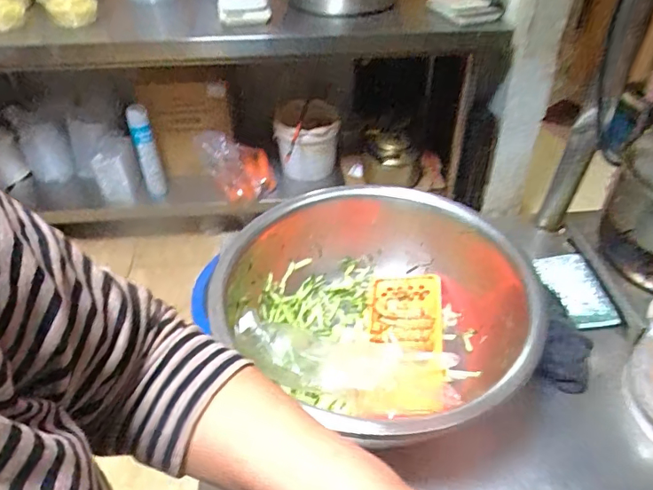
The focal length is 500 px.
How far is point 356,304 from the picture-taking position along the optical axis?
64.1 centimetres

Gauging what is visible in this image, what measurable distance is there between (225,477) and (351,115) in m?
1.741

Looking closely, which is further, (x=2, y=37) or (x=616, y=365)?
(x=2, y=37)

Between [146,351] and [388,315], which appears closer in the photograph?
[146,351]

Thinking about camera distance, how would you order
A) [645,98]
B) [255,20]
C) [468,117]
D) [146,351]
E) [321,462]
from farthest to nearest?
[468,117] → [255,20] → [645,98] → [146,351] → [321,462]

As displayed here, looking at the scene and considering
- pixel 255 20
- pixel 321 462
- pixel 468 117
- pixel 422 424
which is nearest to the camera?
pixel 321 462

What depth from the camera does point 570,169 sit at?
72.1 cm

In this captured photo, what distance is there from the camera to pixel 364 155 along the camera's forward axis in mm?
1884

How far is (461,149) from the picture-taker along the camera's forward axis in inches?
73.37

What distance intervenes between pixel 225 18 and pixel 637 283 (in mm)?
1317

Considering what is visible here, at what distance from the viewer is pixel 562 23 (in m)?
1.415

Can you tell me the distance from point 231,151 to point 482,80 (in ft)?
2.831

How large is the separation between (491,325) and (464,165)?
144.4 cm

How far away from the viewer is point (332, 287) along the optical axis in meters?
0.658

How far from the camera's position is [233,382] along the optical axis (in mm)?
320

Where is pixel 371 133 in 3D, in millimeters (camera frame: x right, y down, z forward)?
(167, -414, 1848)

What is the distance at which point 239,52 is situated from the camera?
1517 millimetres

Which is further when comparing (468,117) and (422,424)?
(468,117)

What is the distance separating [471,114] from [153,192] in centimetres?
116.8

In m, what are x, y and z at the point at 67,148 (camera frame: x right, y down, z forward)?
(-0.961, -0.358, 1.846)

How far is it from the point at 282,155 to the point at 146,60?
0.553 meters

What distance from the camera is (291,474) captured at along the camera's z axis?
10.60 inches

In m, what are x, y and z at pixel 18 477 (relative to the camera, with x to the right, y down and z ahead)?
(-0.120, 0.090, 0.193)
